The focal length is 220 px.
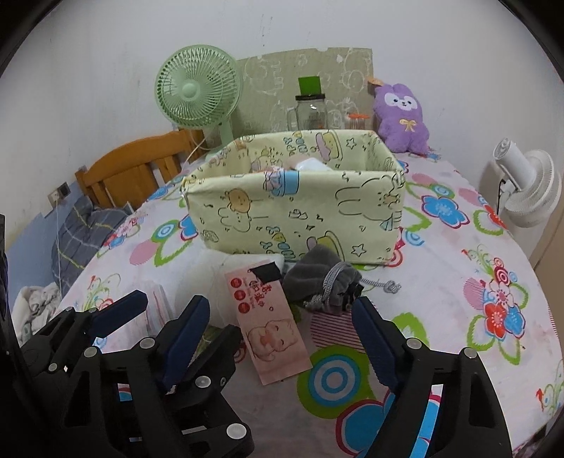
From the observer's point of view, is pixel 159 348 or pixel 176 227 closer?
pixel 159 348

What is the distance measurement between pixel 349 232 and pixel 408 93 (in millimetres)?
521

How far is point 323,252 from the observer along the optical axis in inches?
7.03

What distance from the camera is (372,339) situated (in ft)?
0.276

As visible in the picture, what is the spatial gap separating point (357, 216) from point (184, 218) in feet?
0.907

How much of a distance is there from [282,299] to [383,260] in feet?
0.336

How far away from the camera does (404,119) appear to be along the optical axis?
1.286ft

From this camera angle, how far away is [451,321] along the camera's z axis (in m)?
0.134

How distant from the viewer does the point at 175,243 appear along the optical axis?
0.281 metres

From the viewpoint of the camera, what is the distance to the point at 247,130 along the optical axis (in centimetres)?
61.8

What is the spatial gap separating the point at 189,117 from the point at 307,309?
470 millimetres

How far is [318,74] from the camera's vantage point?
465 millimetres

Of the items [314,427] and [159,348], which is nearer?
[159,348]

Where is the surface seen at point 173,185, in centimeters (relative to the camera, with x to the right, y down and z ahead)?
(-25.6, -13.5, 46.6)

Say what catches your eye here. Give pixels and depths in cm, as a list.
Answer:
- fabric box [300, 218]: 17.7 cm
- grey pouch [323, 280]: 15.4 cm
- pink packet [271, 324]: 14.7 cm

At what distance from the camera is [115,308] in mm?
114

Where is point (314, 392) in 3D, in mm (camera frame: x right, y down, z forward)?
(24, 104, 122)

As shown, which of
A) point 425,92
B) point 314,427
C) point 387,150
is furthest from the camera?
point 425,92
